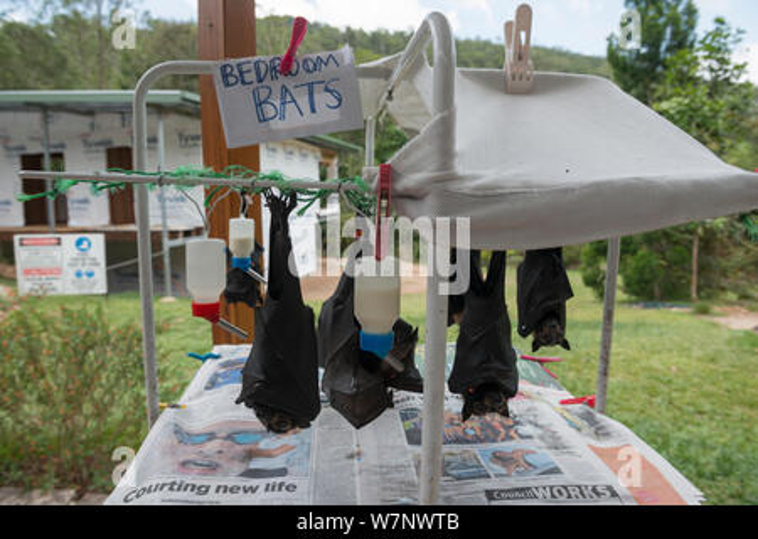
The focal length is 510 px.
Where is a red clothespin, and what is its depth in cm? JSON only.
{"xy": [383, 209], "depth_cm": 42.8}
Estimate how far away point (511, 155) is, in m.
0.423
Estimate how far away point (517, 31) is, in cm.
46.3
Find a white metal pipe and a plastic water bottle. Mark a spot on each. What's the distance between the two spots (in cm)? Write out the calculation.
White metal pipe: pixel (433, 282), depth ~ 42.4 cm
Plastic water bottle: pixel (376, 302), depth ~ 44.1 cm
Gap across the image ~ 5.1 cm
Depth gap = 44.1 - 42.4 = 1.7 cm
Total distance = sqrt(gap across the image**2 + depth gap**2) = sqrt(5.1**2 + 1.7**2) = 5.4 cm
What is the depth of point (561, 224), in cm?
39.8
